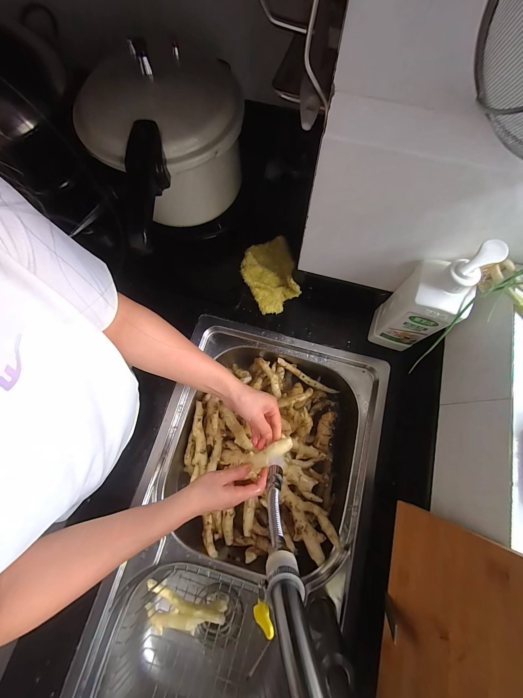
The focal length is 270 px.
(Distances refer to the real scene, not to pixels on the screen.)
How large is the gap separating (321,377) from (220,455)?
0.946 feet

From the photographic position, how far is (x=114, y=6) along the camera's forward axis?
0.582 metres

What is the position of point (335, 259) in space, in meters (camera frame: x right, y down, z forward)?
(0.128, -0.156, 0.453)

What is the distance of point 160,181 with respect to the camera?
39.2cm

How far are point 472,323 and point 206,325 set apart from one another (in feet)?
1.574

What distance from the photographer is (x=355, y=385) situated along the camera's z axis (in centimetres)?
57.5

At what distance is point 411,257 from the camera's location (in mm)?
401

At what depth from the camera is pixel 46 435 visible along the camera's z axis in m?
0.275

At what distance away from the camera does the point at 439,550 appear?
1.074ft

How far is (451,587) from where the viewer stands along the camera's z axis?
30.5 centimetres

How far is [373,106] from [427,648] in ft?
1.861

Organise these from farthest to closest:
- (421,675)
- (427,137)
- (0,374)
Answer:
(421,675)
(427,137)
(0,374)

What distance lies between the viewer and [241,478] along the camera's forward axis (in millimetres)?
449

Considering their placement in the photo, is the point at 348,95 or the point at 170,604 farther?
the point at 170,604

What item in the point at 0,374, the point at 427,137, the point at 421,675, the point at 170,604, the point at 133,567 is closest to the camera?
the point at 0,374

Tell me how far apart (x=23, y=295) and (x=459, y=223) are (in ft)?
1.516

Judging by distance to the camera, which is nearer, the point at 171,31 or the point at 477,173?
the point at 477,173

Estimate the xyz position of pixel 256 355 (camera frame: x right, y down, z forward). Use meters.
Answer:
(-0.010, 0.012, 0.647)

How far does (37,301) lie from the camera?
0.227 meters

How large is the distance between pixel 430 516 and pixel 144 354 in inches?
17.66

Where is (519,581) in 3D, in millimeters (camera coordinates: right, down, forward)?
(238, 212, 251)

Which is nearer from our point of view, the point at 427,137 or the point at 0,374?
the point at 0,374

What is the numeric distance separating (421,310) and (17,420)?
48.3 cm
